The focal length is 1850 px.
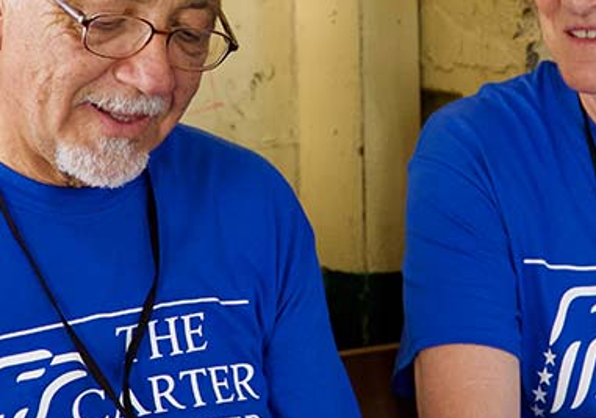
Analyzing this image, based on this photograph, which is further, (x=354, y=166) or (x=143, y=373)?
(x=354, y=166)

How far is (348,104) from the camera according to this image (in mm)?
3117

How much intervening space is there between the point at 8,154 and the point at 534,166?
0.83m

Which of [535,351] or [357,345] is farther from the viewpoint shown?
[357,345]

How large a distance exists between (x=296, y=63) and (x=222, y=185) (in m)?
0.68

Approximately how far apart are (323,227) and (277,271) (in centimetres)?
69

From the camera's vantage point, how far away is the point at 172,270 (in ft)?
7.82

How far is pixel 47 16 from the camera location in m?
2.19

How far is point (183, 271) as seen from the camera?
2.39 meters

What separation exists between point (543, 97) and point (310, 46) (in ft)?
1.54

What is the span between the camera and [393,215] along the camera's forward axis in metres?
3.18

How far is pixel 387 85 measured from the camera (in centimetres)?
314

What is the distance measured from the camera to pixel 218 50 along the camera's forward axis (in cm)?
231

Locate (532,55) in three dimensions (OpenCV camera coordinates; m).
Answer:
(0.39, -0.25, 3.05)

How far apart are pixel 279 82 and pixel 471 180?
1.71 ft

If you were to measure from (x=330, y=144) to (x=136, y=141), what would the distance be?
2.94 ft

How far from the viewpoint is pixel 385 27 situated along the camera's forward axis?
3119 mm

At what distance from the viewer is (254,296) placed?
245 centimetres

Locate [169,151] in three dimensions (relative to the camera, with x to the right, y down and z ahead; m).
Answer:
(-0.17, -0.08, 2.49)

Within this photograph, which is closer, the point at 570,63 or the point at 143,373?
the point at 143,373

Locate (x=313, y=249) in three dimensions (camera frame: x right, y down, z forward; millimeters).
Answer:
(22, 56, 2560)
